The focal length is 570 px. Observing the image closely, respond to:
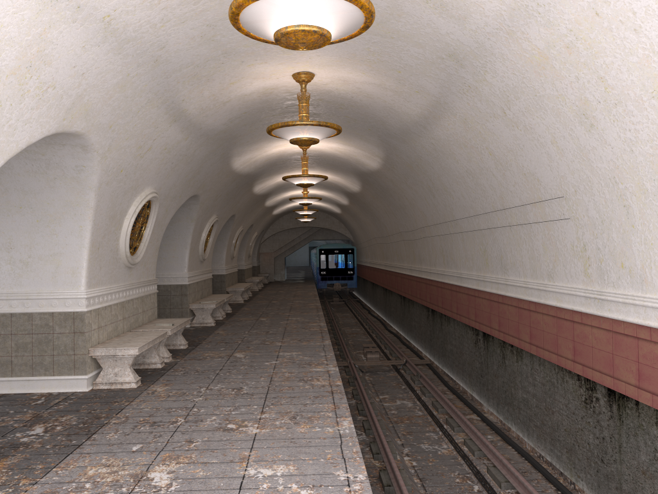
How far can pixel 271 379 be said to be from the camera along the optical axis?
7434 mm

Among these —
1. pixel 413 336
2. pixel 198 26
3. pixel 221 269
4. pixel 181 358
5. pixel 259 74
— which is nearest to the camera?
pixel 198 26

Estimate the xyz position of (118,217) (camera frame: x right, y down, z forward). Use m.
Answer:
(-2.87, -0.40, 7.77)

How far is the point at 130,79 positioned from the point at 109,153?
1.18m

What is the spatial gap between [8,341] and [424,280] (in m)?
9.39

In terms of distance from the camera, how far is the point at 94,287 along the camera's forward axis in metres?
7.30

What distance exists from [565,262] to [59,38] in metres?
5.31

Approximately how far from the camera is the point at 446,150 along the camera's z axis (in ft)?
27.8

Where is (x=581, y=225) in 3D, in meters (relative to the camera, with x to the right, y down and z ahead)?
(2.55, -0.22, 5.77)

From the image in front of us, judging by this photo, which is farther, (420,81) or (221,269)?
(221,269)

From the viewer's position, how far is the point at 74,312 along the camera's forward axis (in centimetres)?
697

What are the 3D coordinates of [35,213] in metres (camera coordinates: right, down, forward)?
(-3.51, -0.40, 6.79)

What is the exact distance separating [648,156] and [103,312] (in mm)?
6507

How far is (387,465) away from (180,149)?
5326 mm

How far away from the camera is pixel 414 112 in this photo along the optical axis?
8.01 meters

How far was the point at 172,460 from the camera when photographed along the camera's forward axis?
4.55 metres

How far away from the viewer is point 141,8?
463 centimetres

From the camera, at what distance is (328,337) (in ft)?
36.1

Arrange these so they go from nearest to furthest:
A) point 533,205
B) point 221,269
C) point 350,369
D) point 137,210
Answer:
point 533,205 < point 137,210 < point 350,369 < point 221,269

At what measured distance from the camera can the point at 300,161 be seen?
582 inches

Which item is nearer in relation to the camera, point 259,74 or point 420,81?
point 420,81

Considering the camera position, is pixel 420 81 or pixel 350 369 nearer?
pixel 420 81

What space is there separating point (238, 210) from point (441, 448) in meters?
11.3
